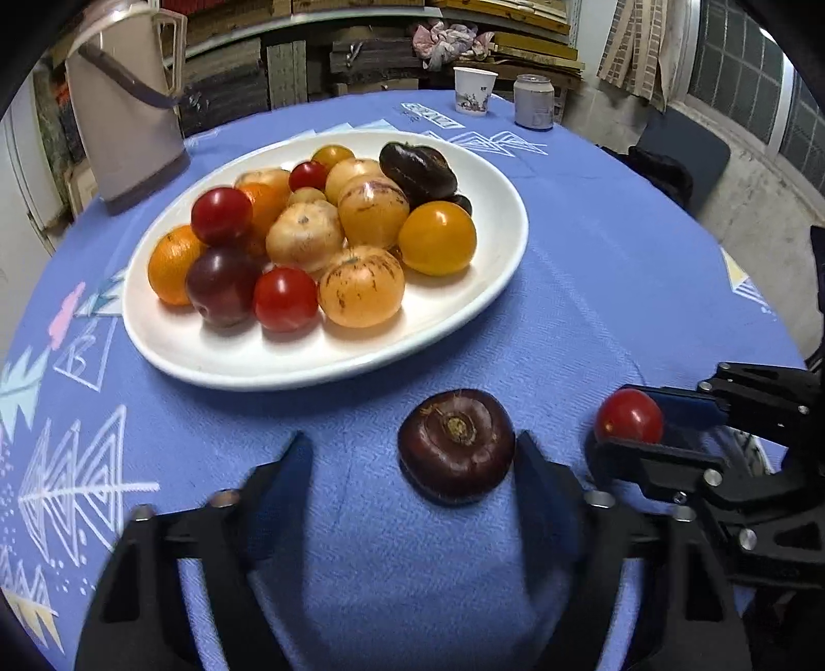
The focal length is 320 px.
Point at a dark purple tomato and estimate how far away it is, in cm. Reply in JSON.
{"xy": [455, 444], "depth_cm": 10.4}
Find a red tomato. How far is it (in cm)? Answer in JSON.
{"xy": [629, 415], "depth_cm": 9.9}
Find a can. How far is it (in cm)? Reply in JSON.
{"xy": [535, 100], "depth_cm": 34.3}
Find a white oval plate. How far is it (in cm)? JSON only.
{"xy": [463, 309], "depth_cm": 11.6}
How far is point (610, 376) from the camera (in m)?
0.143
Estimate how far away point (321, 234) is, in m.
0.147
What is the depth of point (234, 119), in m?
0.898
